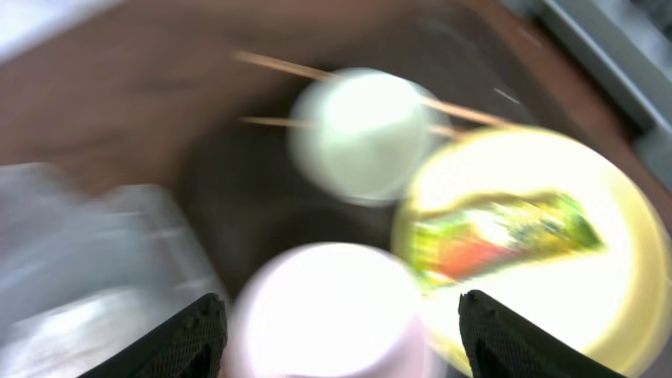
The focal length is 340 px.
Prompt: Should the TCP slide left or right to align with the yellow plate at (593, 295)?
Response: right

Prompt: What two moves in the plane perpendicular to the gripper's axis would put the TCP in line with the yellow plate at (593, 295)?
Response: 7.3 in to the right, 4.1 in down

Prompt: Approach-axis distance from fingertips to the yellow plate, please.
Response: 4.5 in

